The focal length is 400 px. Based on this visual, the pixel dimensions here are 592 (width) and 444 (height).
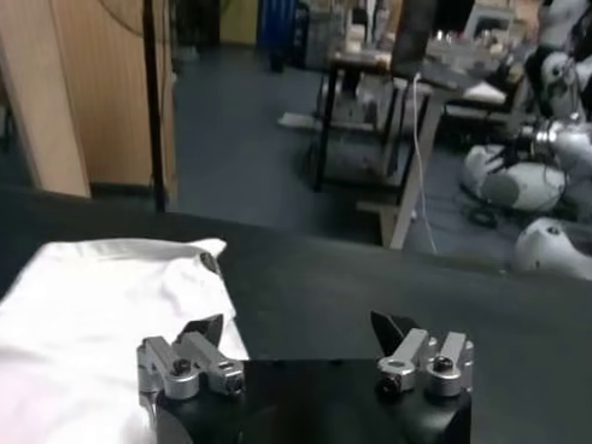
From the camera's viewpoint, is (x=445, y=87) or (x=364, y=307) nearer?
(x=364, y=307)

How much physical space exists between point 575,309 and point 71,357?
1.439 feet

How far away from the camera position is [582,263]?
145.5 cm

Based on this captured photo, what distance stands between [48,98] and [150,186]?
3.165 feet

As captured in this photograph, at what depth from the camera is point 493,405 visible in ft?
0.928

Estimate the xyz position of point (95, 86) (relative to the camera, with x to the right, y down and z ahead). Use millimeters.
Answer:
(-895, -605, 1735)

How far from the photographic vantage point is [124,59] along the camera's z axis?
1.680 metres

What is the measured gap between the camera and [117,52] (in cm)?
166.6

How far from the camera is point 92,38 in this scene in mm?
1636

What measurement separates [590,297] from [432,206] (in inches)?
82.13

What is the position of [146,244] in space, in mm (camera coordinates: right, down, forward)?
(-143, 21, 371)

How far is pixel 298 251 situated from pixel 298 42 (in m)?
6.387

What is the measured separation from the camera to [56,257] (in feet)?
1.190

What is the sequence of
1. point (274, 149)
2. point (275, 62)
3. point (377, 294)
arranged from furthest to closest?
point (275, 62)
point (274, 149)
point (377, 294)

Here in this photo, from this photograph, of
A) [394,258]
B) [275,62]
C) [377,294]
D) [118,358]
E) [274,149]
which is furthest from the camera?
[275,62]

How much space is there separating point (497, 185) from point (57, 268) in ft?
8.198

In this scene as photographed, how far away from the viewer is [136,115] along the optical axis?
180.1 cm

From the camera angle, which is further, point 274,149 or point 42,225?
point 274,149

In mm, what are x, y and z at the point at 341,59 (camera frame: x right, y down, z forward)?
(219, -783, 1938)

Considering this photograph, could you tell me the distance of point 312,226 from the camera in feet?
6.790

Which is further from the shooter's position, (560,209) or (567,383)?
(560,209)

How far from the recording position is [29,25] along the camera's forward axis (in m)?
0.968

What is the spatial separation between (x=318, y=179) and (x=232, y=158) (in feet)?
2.357
